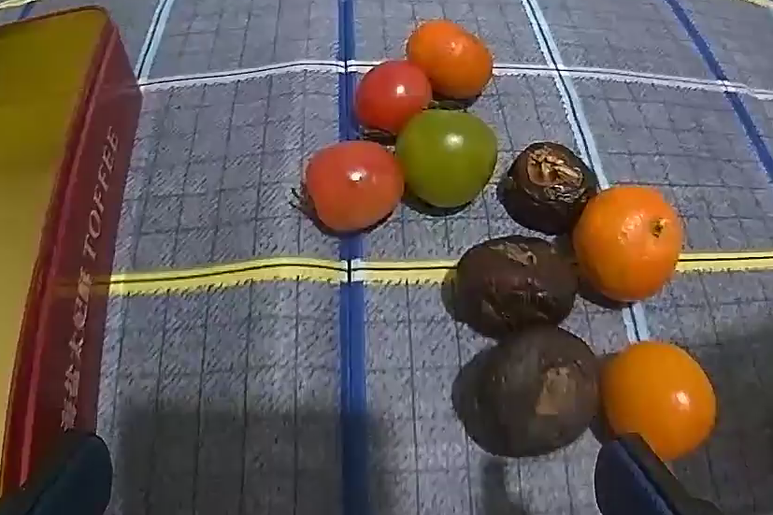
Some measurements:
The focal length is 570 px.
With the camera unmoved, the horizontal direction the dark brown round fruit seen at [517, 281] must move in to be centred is left.
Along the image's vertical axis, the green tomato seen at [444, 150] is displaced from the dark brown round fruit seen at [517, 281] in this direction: up.
